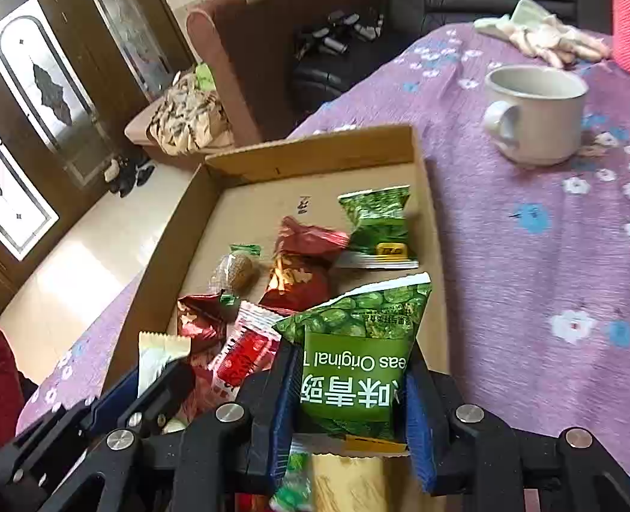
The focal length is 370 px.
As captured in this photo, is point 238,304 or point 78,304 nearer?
point 238,304

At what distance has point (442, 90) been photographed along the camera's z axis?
0.37m

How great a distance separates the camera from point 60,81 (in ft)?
6.82

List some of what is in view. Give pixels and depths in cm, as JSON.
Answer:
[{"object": "yellow wafer packet", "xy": [351, 487], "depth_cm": 14.7}, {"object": "white mug", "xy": [537, 114], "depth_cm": 21.4}]

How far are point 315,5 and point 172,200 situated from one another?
55.33 inches

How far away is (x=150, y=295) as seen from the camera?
266mm

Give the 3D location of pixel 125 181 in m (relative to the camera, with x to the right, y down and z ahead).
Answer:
(-1.463, -0.554, 2.516)

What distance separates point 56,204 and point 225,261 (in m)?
2.95

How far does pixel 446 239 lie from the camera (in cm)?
24.4

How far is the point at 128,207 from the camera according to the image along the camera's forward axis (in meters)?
2.33

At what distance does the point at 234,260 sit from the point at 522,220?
0.21 m

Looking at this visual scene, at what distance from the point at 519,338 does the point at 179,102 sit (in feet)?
7.43

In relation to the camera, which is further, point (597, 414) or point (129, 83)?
point (129, 83)

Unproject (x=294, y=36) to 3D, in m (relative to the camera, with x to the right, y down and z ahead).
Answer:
(-0.091, -0.833, 1.230)

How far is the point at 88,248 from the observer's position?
221.4cm

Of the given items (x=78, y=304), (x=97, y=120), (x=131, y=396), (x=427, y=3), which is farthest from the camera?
(x=97, y=120)

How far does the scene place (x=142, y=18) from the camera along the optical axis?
238.6 centimetres

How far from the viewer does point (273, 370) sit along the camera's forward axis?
0.10 m
